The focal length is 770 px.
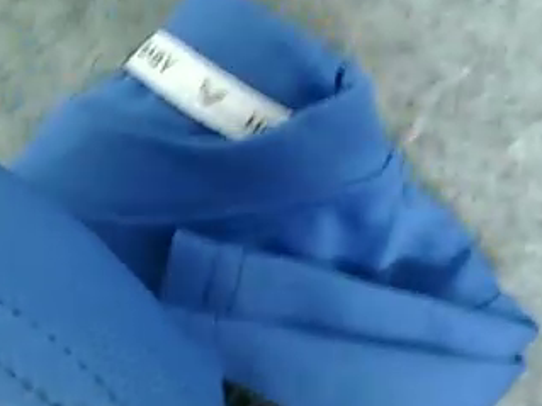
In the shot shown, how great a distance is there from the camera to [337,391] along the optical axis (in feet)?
0.46

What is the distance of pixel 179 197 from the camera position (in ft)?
0.46

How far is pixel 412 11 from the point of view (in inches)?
6.51

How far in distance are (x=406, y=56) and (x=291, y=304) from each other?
6.1cm

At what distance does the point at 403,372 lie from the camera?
0.14 metres

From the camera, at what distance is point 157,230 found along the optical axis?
0.456 ft

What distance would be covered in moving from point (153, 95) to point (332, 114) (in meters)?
0.03

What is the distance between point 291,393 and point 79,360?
0.05 meters

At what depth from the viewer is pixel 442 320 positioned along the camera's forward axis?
0.14 m

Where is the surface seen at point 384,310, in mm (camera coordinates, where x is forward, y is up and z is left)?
(142, -20, -21)

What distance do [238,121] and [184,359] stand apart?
0.05 metres

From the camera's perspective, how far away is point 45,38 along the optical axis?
16.4 centimetres

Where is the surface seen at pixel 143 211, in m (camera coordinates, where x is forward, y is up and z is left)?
(0.139, -0.001, 0.023)

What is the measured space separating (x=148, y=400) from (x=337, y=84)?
6.7 centimetres

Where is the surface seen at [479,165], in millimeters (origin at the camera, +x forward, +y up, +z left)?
(170, 8, -44)

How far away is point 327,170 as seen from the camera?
0.14 meters

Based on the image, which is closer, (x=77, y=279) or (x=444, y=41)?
(x=77, y=279)

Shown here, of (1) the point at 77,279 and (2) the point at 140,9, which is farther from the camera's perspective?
(2) the point at 140,9

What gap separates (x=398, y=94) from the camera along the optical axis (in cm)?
16.7
